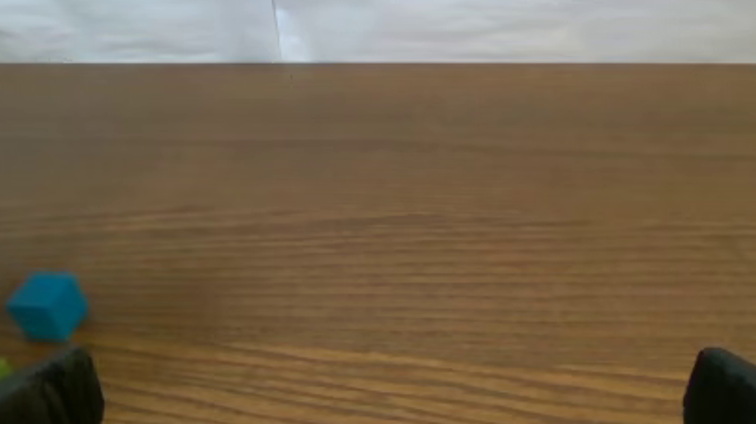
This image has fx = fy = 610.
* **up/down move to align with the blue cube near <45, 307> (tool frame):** down: 14 cm
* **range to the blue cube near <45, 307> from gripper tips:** 30 cm
